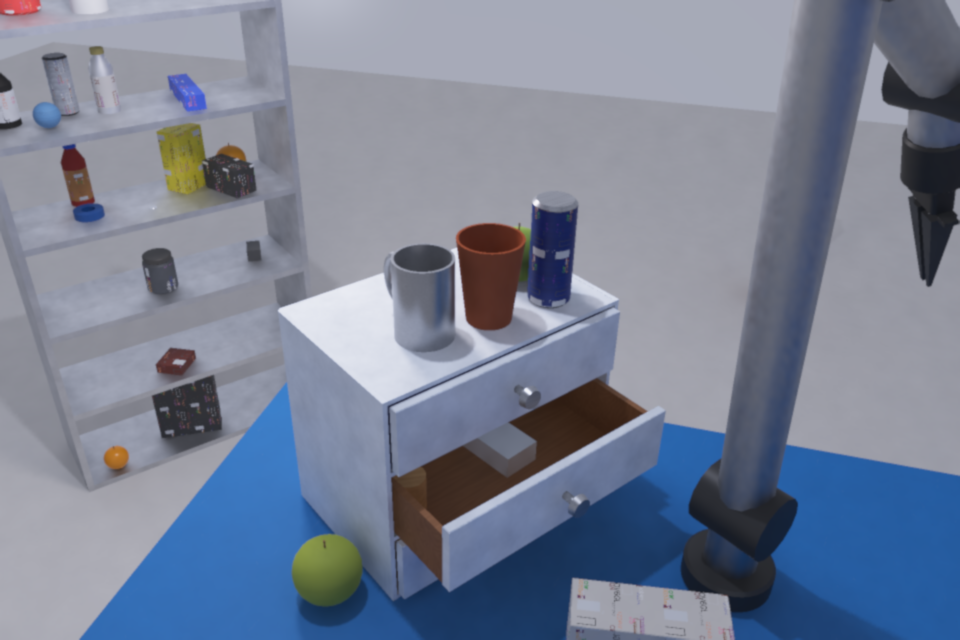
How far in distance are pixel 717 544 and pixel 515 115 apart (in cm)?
427.6

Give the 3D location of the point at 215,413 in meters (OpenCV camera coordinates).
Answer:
(-0.766, 0.271, 2.428)

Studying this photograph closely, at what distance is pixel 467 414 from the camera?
0.927 meters

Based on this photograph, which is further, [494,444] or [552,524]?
[494,444]

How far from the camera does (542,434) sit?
111.3cm

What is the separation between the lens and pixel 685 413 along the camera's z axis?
8.507 feet

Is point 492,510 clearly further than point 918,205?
No

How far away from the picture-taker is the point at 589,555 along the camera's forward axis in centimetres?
107.5

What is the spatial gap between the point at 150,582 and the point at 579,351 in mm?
596

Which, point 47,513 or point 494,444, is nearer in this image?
point 494,444

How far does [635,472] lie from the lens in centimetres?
104.1

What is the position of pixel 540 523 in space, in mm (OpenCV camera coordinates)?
(69, 230, 950)

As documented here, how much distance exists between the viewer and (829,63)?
64.9 centimetres

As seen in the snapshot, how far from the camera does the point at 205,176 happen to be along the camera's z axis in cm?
218.5

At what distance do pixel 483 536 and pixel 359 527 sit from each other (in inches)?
7.94

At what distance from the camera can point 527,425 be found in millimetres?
1129

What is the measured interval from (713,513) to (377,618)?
1.348 ft
